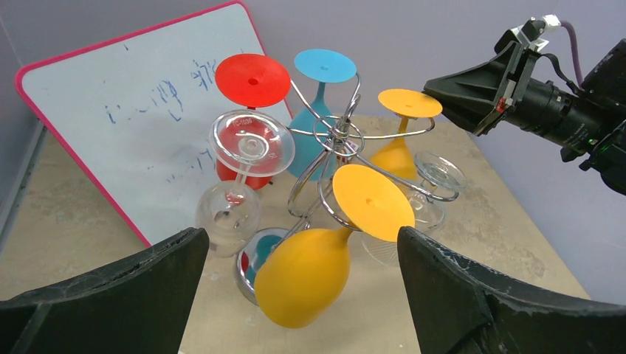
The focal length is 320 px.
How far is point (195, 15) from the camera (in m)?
0.531
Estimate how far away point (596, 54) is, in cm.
73.9
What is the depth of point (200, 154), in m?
0.533
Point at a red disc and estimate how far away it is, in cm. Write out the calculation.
Position in the image: (253, 81)
Opposite edges: (215, 80), (289, 80)
Span in the image = 289 - 215 = 74 px
Physical span: about 7.3 cm
Distance = focal length * physical span / span in the image = 320 * 7.3 / 74 = 31.6 cm
